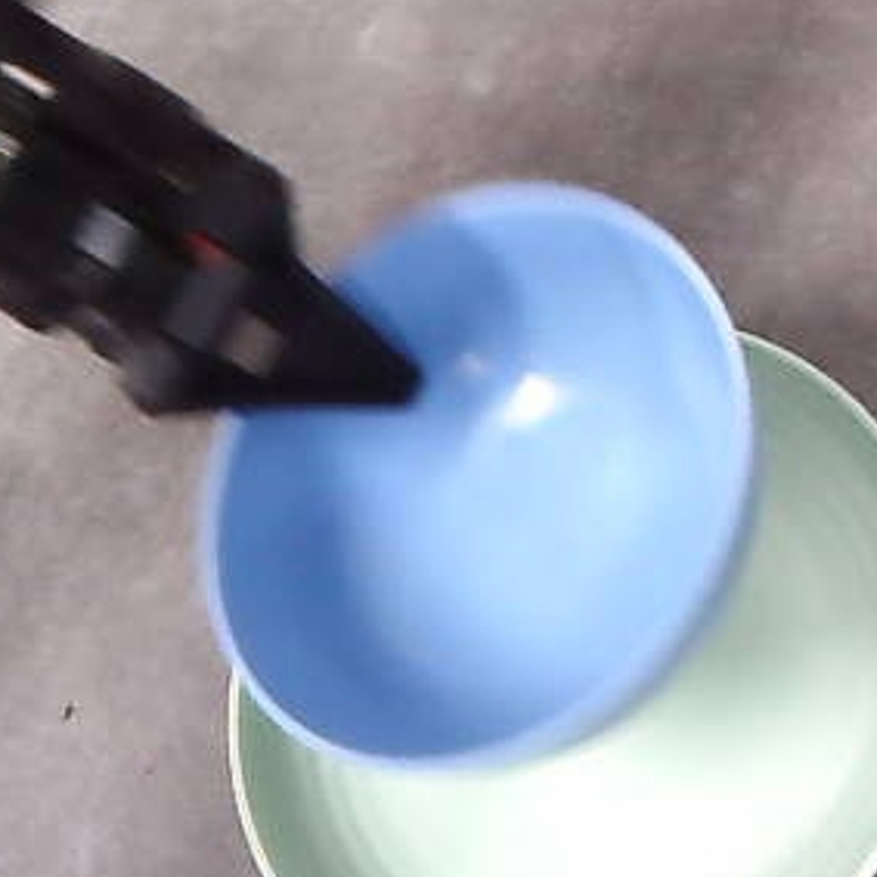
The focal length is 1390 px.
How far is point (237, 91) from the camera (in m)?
0.580
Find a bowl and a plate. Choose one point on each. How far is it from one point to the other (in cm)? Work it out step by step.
Bowl: pixel (484, 469), depth ≈ 35.8 cm
Plate: pixel (655, 859), depth ≈ 35.1 cm
Offset across the image ≈ 10.7 cm
Depth offset = 35.8 - 35.1 = 0.7 cm
Total distance = √(offset across the image² + depth offset²) = √(10.7² + 0.7²) = 10.7 cm
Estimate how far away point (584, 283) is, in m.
0.330
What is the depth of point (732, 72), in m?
0.468
